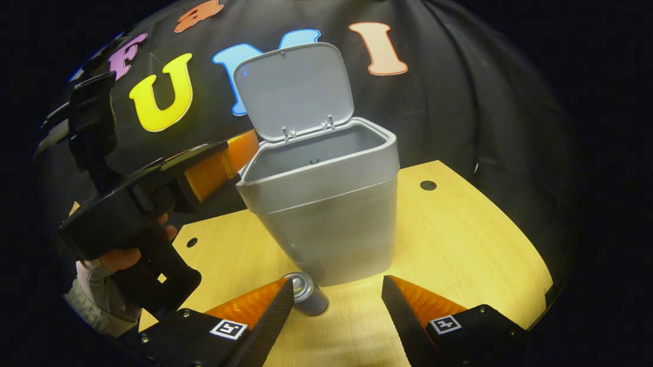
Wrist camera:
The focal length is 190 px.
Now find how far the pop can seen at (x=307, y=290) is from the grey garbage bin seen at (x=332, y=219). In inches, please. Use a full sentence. The distance from the grey garbage bin seen at (x=332, y=219) to the pop can seen at (x=307, y=290) is 5.3 in.
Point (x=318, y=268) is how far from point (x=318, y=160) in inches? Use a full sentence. The vector from point (x=318, y=160) to point (x=318, y=268) has a length of 9.2 in.
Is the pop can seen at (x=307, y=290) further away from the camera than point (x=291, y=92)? No
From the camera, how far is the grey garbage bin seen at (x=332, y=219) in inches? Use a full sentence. The photo places the grey garbage bin seen at (x=332, y=219) at a depth of 9.1 in.
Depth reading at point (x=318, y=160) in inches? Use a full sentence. Relative to the camera, point (x=318, y=160) sits at a depth of 15.0 in.
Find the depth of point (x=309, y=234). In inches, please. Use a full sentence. The estimated depth of point (x=309, y=234) from the camera is 9.5 in.
